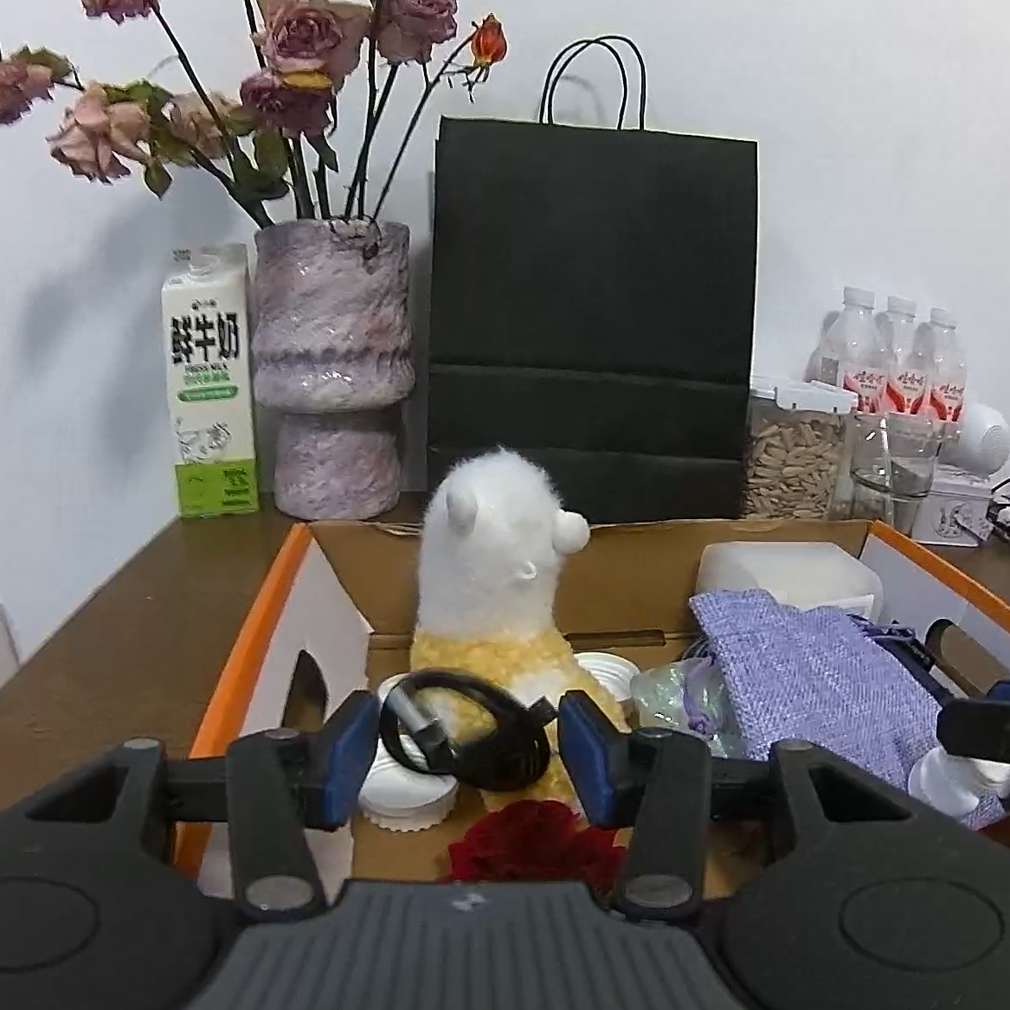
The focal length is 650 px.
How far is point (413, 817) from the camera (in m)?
0.21
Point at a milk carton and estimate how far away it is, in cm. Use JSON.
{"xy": [204, 291], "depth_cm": 46.8}
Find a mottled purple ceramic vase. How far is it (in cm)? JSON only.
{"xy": [329, 342], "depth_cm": 45.5}
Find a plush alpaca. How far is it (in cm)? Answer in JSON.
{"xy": [498, 530], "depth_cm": 21.9}
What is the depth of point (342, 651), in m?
0.29
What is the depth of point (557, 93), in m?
0.49
